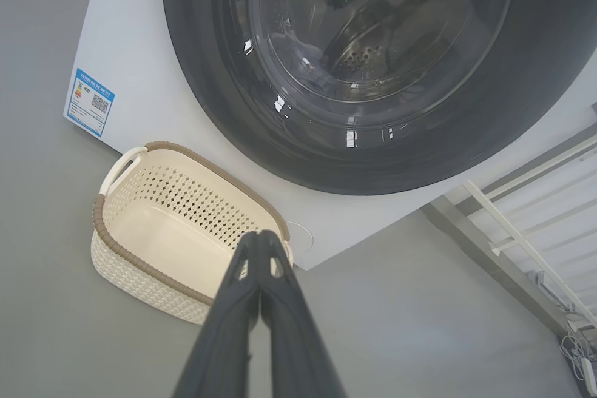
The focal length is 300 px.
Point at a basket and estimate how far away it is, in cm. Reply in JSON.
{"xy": [177, 210], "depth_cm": 53.3}
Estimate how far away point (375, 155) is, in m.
0.395
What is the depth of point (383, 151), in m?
0.391
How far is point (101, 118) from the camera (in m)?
0.472
